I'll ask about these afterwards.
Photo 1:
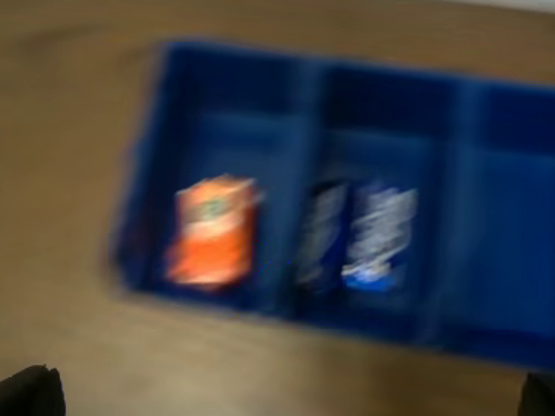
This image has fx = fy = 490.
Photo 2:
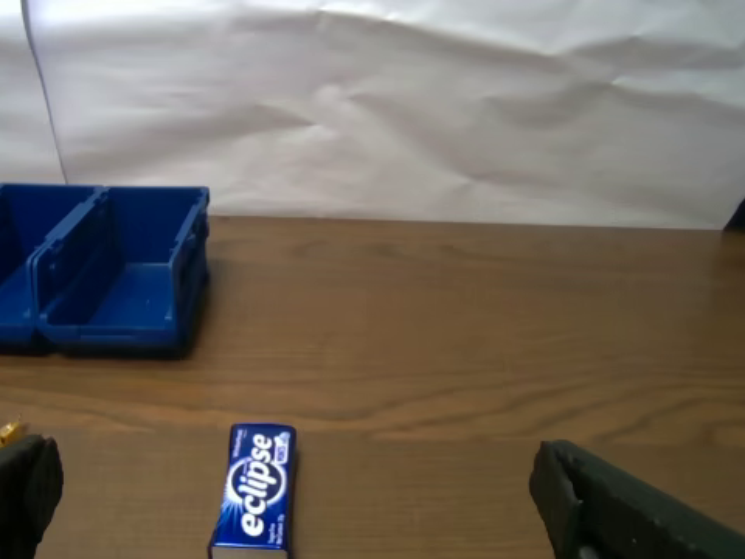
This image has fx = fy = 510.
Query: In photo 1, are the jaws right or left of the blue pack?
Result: Left
